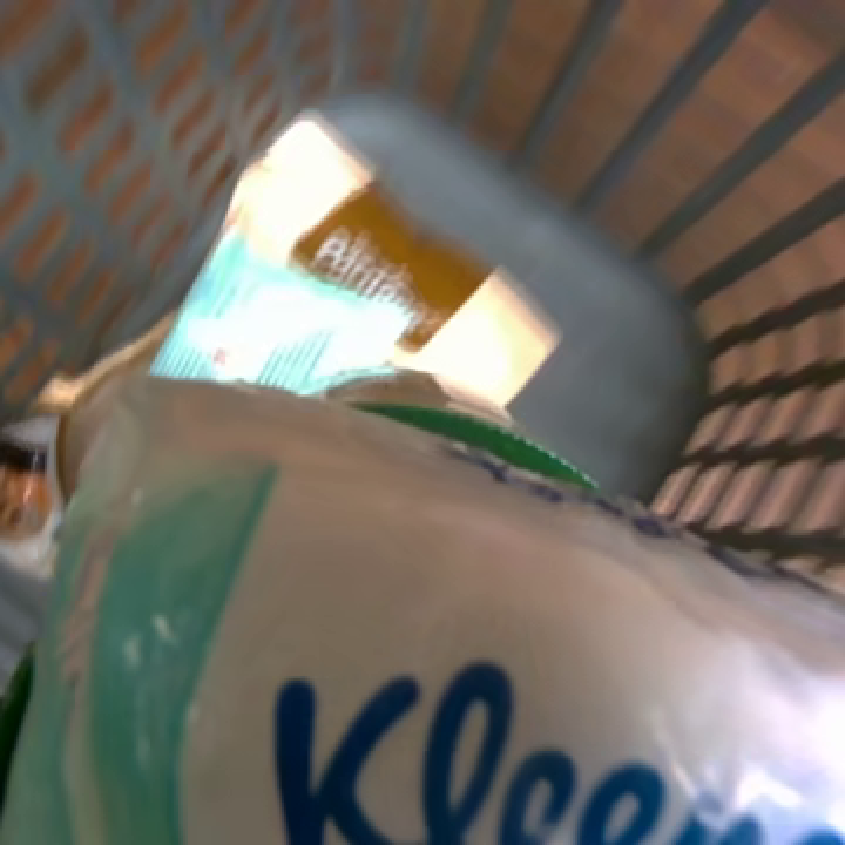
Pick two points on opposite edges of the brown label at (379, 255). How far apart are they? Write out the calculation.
Physical size ≈ 6.6 cm
Endpoints: (328, 214), (451, 313)
Apparent size = √((451 − 328)² + (313 − 214)²) = 158 px
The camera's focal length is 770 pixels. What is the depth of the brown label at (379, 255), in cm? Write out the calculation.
Distance = focal length × physical size ÷ apparent size = 770 × 6.6 ÷ 158 = 32.2 cm
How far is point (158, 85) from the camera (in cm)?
23.8
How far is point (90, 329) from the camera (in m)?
0.289
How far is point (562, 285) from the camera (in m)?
0.354
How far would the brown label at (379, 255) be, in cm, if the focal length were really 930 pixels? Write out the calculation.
Distance = focal length × physical size ÷ apparent size = 930 × 6.6 ÷ 158 = 38.8 cm
